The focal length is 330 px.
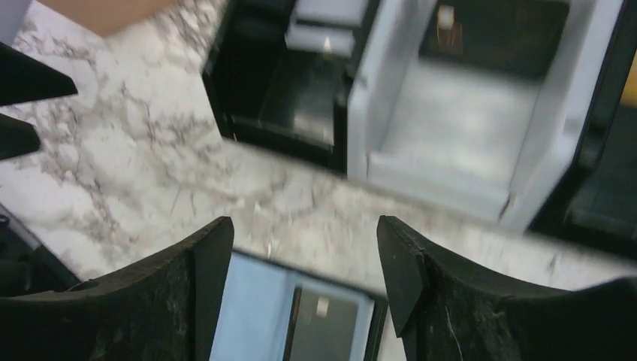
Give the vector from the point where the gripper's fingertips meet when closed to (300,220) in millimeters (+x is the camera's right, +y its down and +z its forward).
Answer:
(-12, 15, 138)

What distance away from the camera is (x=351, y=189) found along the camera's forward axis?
0.904 ft

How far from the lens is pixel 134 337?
70mm

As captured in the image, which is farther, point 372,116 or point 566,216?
point 372,116

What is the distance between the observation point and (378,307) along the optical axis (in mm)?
247

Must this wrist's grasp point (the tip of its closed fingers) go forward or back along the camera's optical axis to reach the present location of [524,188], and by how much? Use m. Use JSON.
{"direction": "forward", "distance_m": 0.032}

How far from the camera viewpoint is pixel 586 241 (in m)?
0.187

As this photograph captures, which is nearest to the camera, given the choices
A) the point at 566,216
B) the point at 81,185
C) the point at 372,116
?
the point at 566,216

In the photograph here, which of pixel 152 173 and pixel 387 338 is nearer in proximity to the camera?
pixel 387 338

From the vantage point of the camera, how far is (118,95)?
38.4 centimetres

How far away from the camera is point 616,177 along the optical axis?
0.706 feet

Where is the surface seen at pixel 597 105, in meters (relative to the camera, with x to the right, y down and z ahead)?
(0.132, -0.037, 0.154)

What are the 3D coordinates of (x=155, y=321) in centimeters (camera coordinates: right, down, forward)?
(-4.0, 3.4, 7.8)

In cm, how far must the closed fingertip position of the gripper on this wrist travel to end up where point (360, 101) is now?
9.1

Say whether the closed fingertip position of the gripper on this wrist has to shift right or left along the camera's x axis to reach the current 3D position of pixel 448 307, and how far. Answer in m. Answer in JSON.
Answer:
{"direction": "right", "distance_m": 0.036}

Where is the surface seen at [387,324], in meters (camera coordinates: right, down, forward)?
(0.052, 0.110, 0.252)

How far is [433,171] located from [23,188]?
1.661 feet

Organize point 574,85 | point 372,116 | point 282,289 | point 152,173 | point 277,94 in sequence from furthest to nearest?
point 152,173 > point 277,94 > point 282,289 > point 372,116 > point 574,85

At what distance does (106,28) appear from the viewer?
38.9 cm

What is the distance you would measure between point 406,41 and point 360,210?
0.137 m

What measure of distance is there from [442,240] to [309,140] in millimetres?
126

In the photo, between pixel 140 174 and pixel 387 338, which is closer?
pixel 387 338

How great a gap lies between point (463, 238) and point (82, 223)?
0.408 metres

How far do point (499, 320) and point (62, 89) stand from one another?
27.7 centimetres

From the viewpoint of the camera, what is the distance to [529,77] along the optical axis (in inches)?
9.05

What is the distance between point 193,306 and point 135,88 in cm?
35.8

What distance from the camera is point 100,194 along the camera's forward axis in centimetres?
37.3
